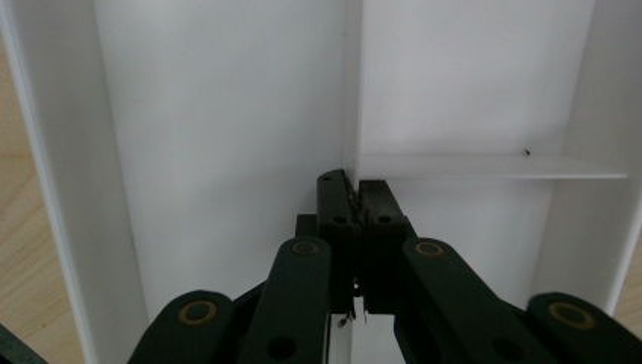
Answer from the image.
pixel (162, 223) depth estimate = 11.5 cm.
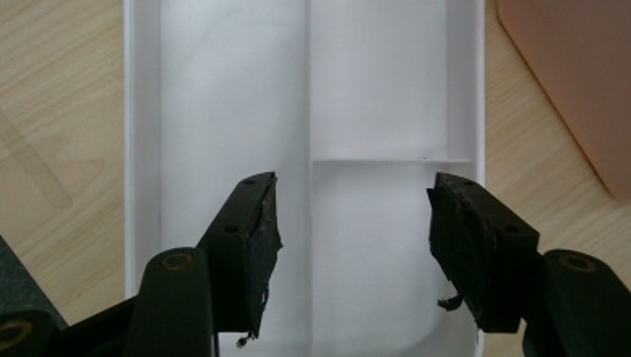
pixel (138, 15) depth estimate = 16.6 cm.
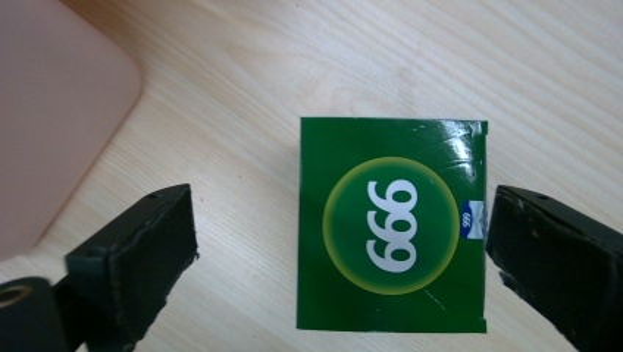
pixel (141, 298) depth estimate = 6.7 cm.
